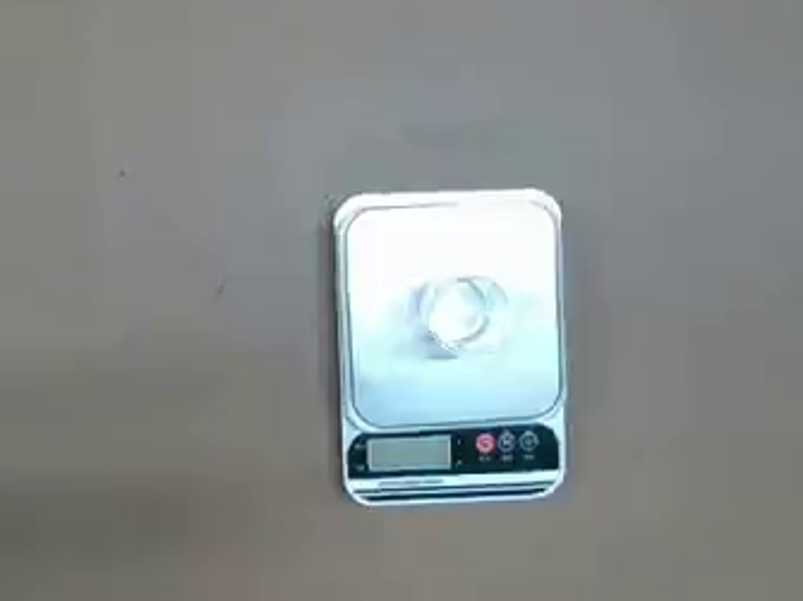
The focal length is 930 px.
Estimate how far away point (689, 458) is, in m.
0.634
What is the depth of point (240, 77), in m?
0.607
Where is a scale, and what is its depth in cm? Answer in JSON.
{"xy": [451, 324], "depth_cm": 59.1}
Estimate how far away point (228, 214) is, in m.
0.614
